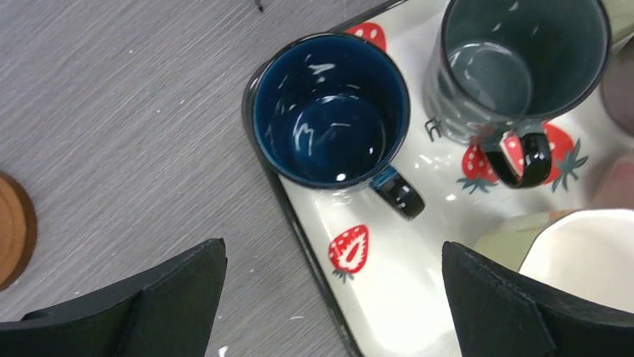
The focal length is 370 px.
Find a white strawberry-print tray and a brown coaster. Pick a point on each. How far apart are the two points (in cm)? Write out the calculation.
White strawberry-print tray: pixel (372, 249), depth ≈ 28.2 cm
Brown coaster: pixel (5, 211), depth ≈ 29.7 cm
Difference in the image plane ≈ 29.9 cm
Depth difference = 29.7 − 28.2 = 1.5 cm
Total distance = √(difference in the image plane² + depth difference²) = √(29.9² + 1.5²) = 29.9 cm
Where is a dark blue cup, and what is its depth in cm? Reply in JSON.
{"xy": [329, 117], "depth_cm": 28.3}
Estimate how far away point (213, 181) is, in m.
0.297
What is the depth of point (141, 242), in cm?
29.9
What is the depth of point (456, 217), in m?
0.280
